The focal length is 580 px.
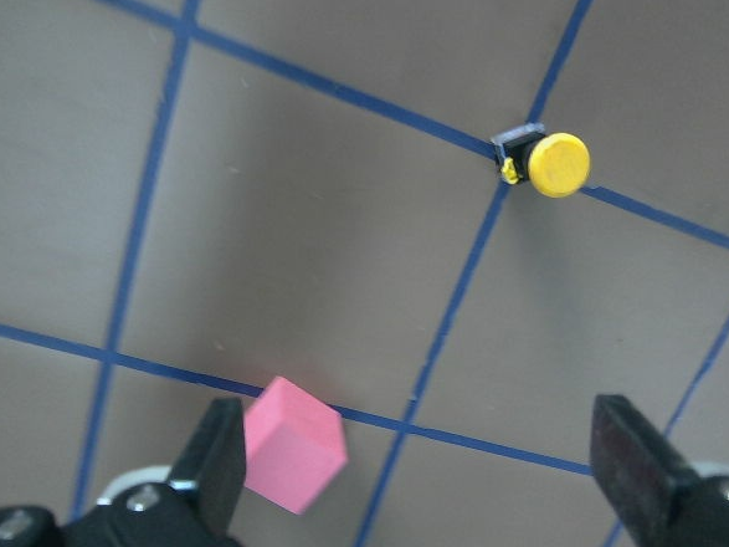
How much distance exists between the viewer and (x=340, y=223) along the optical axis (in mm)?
420

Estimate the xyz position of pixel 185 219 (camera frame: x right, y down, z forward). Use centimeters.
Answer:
(-12.4, -3.8, 40.6)

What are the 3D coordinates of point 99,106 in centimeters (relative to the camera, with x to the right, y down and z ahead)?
(-17.0, -10.7, 37.4)

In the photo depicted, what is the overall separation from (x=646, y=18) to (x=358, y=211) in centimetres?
24.0

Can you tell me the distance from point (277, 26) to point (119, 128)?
122mm

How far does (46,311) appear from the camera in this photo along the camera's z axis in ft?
1.37

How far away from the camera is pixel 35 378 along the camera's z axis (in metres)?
0.43

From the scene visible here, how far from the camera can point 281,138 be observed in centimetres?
39.4

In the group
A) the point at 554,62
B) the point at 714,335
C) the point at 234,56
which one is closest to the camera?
the point at 234,56

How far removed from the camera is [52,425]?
0.45 meters

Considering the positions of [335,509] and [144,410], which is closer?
[144,410]

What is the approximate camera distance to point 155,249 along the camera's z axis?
0.41m

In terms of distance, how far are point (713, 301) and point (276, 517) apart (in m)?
0.42

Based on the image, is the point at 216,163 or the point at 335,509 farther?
the point at 335,509

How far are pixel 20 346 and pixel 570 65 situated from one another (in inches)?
17.32

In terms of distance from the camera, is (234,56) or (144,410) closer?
(234,56)

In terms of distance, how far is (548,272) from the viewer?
0.46 metres

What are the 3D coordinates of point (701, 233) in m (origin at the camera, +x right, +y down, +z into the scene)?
(0.270, -0.032, 0.459)

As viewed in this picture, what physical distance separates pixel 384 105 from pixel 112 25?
17.7 cm

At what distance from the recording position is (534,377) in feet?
1.60

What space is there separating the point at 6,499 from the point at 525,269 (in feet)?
1.48

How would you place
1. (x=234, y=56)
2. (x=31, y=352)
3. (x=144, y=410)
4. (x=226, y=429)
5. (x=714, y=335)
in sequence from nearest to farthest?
1. (x=226, y=429)
2. (x=234, y=56)
3. (x=31, y=352)
4. (x=144, y=410)
5. (x=714, y=335)

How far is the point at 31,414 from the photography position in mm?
445
